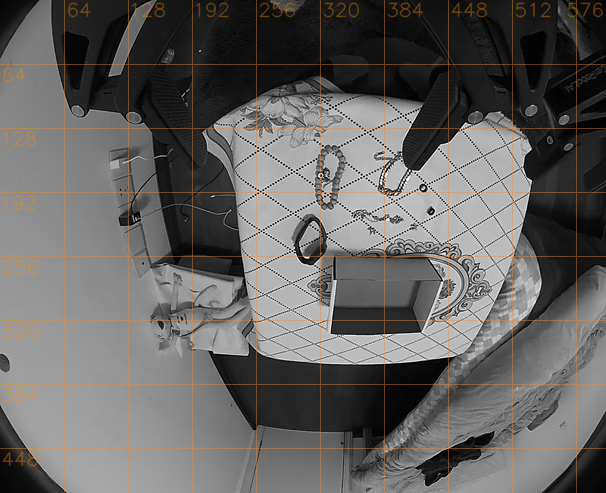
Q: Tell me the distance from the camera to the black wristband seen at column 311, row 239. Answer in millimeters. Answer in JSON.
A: {"result_mm": 386}
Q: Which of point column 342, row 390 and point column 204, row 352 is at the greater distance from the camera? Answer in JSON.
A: {"result": "point column 342, row 390"}
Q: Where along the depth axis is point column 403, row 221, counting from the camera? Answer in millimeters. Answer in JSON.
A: {"result_mm": 356}
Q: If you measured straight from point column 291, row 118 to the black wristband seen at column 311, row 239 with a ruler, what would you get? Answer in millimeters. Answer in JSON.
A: {"result_mm": 195}
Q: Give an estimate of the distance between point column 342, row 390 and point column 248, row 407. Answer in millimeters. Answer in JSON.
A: {"result_mm": 901}
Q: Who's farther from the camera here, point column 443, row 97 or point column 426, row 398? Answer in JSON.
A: {"result": "point column 426, row 398"}
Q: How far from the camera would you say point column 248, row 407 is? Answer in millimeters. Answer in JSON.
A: {"result_mm": 1554}
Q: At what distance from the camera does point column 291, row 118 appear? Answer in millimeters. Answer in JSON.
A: {"result_mm": 311}
